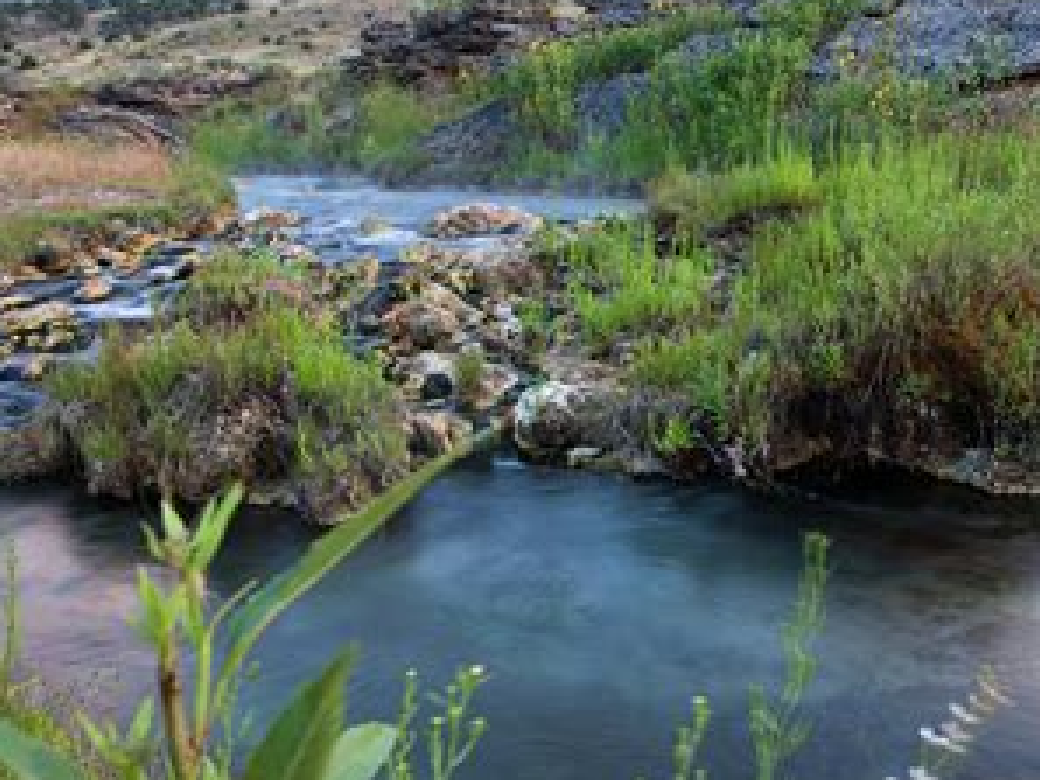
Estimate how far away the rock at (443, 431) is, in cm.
742.6
